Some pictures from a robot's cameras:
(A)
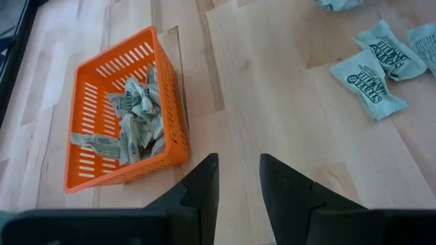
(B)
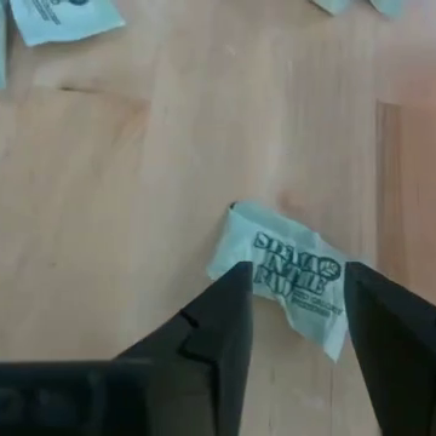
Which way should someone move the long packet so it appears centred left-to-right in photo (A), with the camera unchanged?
Left.

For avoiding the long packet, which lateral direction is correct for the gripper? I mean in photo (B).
Right.

